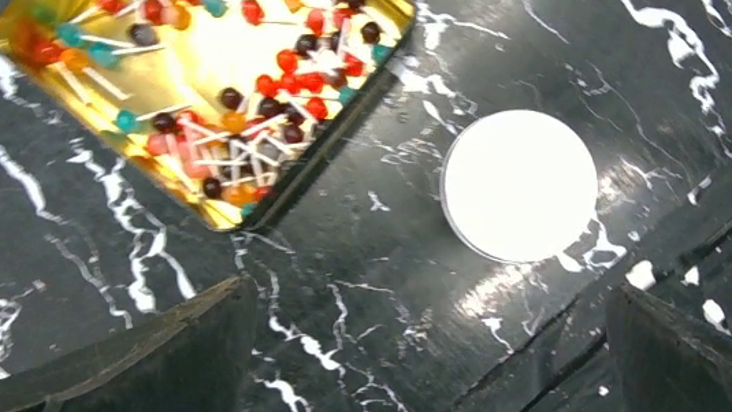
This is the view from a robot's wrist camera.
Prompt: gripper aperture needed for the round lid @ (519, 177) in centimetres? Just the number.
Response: 8.5

